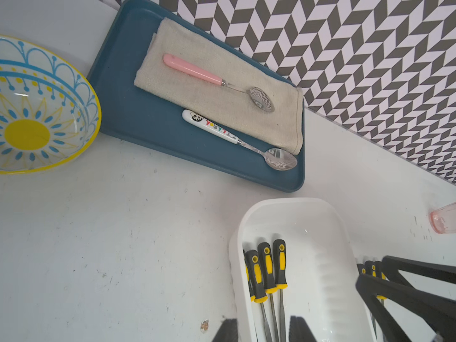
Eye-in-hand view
### how far r the fingers from the patterned bowl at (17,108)
A: 12.4 inches B: 8.2 inches
A

### How far ahead of the fingertips, in the direction they point, is the blue tray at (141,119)?
A: 9.6 inches B: 13.8 inches
A

### Please say whether the blue tray lies to the right of the robot's hand.
A: Yes B: No
B

